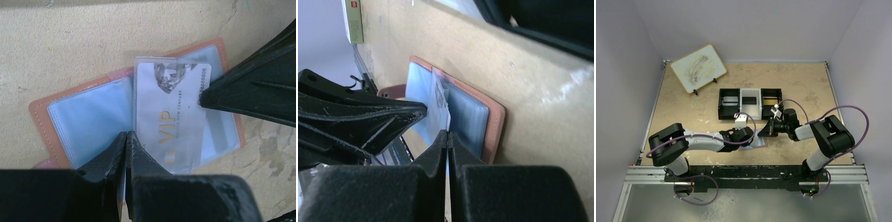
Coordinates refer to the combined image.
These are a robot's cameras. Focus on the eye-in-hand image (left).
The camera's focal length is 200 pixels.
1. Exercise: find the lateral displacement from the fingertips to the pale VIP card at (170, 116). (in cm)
Right: 3.4 centimetres.
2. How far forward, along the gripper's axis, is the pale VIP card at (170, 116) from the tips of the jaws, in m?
0.013 metres.
